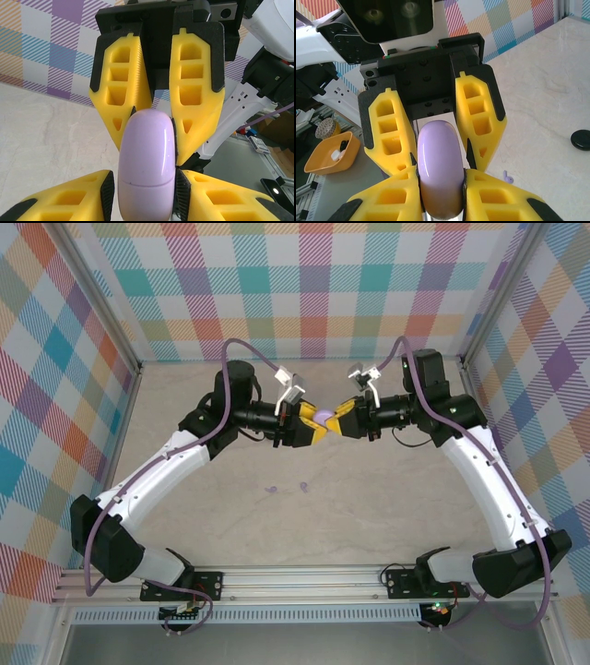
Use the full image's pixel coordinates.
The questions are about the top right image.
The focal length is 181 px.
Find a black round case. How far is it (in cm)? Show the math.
Position in the image: (583, 140)
Edge pixels: (580, 129), (580, 149)
Apparent span = 149 - 129 = 20 px
Actual span ≈ 4.4 cm
Depth = focal length × actual span / apparent span = 181 × 4.4 / 20 = 39.8 cm
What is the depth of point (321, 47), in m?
0.270
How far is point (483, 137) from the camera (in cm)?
10.6
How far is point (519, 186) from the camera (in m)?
0.405
